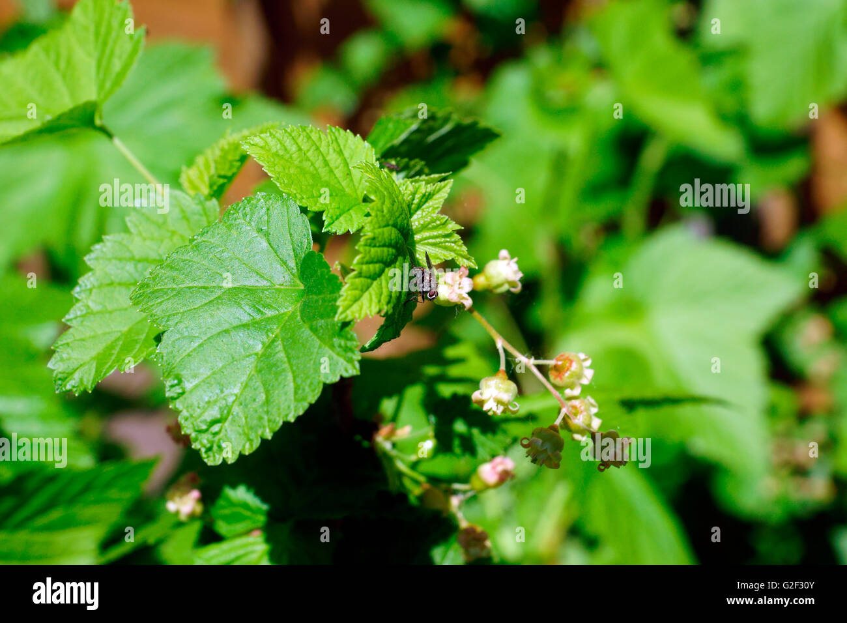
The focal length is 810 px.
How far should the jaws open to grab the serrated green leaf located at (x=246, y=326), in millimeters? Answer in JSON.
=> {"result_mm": 43}
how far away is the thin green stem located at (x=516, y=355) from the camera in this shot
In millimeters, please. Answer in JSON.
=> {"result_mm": 143}
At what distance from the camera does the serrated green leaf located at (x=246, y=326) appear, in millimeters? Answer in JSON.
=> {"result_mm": 131}
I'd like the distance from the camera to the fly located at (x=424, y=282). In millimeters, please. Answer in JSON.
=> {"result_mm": 136}
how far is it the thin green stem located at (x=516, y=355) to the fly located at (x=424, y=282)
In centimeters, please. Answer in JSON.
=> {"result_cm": 2.2}
